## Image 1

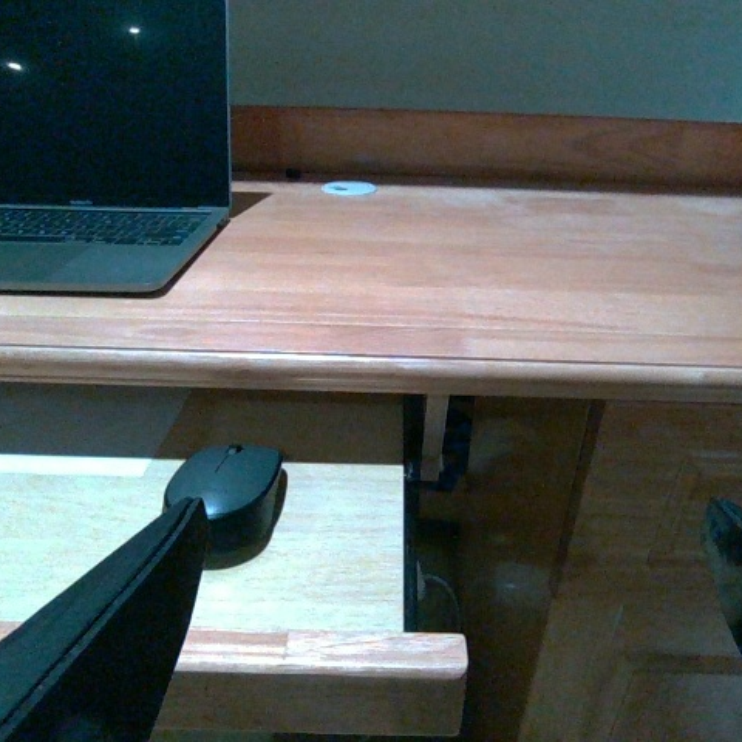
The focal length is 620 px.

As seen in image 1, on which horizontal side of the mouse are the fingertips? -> right
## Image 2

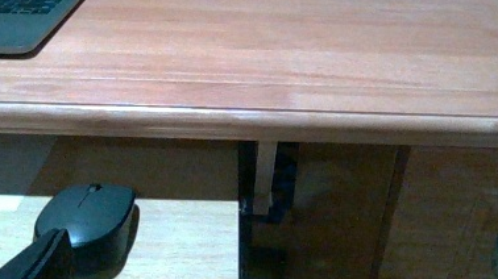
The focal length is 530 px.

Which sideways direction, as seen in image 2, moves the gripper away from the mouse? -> right
